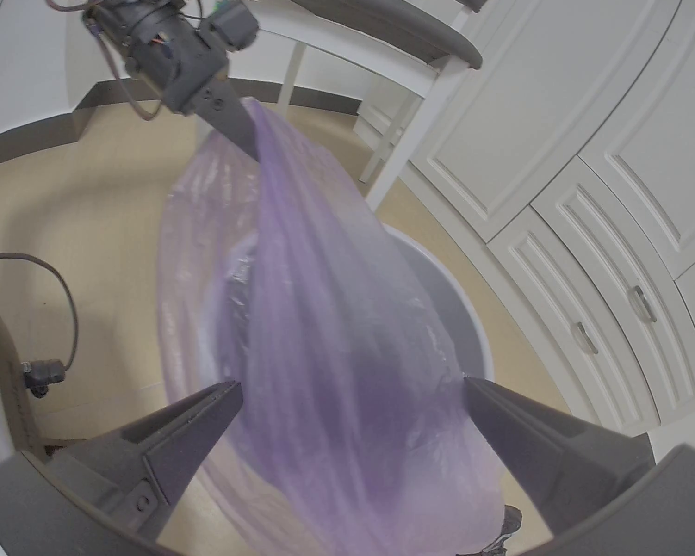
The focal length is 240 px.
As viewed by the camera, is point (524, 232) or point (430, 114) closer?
point (430, 114)

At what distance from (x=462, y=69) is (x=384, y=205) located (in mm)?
510

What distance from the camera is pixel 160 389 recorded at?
0.846 feet

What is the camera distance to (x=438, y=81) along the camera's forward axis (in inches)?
9.33

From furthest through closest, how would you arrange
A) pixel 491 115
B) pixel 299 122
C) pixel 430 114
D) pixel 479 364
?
pixel 299 122 → pixel 491 115 → pixel 430 114 → pixel 479 364

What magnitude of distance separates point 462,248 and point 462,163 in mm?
279

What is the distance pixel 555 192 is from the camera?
0.471 m

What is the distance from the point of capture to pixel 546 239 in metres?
0.525

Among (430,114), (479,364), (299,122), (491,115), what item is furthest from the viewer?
(299,122)

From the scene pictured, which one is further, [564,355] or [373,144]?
[373,144]

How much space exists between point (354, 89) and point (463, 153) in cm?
75.8

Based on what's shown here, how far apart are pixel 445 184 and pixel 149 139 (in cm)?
92.7

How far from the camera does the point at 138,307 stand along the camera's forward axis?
29.8 cm

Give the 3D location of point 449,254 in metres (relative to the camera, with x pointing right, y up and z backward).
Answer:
(0.321, 0.071, -0.713)

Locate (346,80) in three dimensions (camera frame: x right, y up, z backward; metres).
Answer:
(-0.007, 0.960, -0.952)

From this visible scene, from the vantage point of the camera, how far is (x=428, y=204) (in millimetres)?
818

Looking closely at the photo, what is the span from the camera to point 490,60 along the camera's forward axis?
467 mm

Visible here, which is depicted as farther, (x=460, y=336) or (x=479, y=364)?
(x=460, y=336)

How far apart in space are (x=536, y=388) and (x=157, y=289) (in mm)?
909

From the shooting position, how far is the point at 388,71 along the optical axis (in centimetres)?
24.0

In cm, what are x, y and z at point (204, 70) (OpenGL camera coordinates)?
(-9.0, 12.7, -10.3)

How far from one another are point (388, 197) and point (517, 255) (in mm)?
441

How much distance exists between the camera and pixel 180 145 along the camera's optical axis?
0.524 meters
